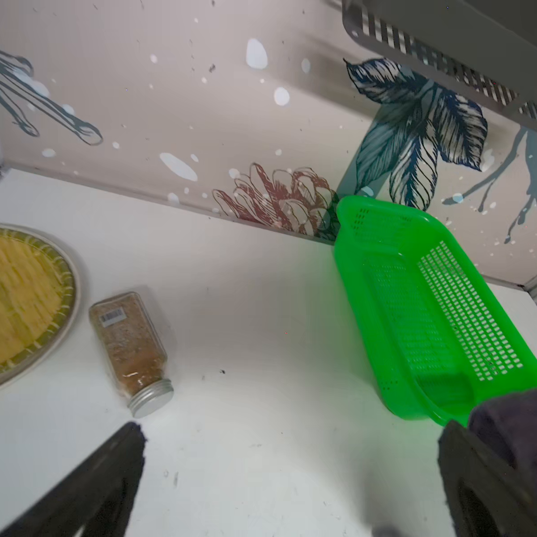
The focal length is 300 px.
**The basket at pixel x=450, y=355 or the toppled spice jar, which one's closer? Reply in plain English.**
The nearer one is the toppled spice jar.

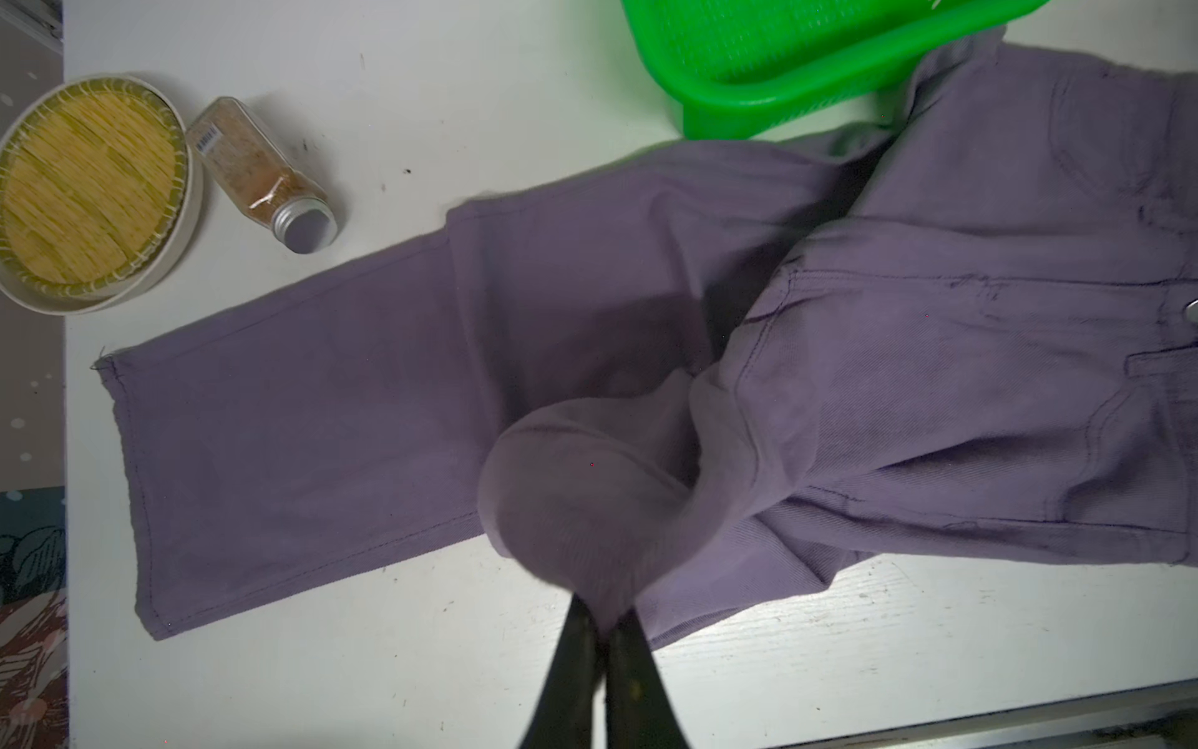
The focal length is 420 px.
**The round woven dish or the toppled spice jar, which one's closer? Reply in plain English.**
The nearer one is the toppled spice jar.

